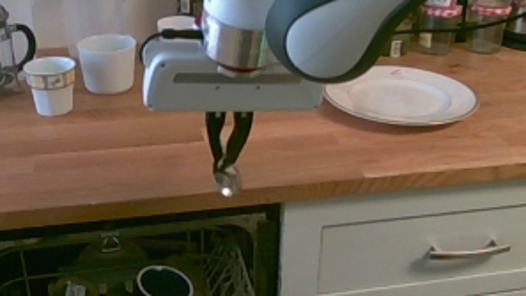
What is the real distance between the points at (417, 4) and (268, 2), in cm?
16.4
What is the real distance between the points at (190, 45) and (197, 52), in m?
0.01
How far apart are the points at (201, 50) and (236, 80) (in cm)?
5.4
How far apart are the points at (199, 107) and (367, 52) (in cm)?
24.8
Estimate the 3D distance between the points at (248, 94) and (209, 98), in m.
0.04
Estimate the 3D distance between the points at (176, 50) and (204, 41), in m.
0.03
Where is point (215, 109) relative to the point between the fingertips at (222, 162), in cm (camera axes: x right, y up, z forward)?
-0.8, 6.3, -7.8
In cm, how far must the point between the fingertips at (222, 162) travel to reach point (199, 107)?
10.9
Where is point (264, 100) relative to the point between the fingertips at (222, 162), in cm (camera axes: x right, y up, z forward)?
4.7, 7.3, -7.9
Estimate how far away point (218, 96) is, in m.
0.78
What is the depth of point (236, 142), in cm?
83.9
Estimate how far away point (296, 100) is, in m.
0.80
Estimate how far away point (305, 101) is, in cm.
80.2
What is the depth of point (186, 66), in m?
0.75
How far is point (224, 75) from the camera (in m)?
0.77
